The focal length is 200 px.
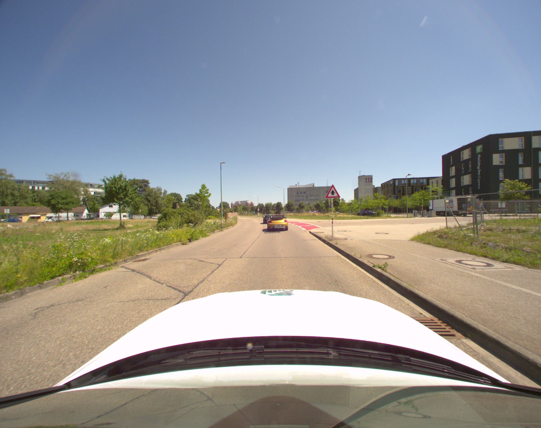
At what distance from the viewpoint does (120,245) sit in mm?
7221

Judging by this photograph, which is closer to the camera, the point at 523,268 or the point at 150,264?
the point at 523,268

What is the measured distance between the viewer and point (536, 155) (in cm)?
3973

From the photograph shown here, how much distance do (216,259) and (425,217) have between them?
38.5m

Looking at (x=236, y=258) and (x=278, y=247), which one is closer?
(x=236, y=258)

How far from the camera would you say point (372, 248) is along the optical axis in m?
7.37

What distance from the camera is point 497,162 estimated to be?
135 ft

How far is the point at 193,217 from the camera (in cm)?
2074

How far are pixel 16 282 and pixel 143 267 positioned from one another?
7.81ft

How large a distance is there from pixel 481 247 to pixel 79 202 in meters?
63.5

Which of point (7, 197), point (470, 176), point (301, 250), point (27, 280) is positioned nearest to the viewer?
point (27, 280)

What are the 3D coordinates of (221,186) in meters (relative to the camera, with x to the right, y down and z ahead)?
(-6.84, -3.34, 26.02)

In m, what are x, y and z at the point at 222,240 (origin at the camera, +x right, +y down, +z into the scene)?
(-3.10, 1.62, 12.02)

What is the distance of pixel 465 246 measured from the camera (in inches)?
264

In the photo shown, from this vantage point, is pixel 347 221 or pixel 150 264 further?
pixel 347 221

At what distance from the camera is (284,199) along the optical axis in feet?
187

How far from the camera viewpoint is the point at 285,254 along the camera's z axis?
721 cm

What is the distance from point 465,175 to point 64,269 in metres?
67.6

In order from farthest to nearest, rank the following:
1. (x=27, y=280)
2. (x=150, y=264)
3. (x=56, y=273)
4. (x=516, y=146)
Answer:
1. (x=516, y=146)
2. (x=150, y=264)
3. (x=56, y=273)
4. (x=27, y=280)

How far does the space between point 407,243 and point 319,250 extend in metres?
3.56

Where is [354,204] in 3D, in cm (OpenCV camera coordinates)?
(2923, -300, 7369)

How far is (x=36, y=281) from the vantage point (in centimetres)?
446

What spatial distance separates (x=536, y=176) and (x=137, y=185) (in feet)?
223
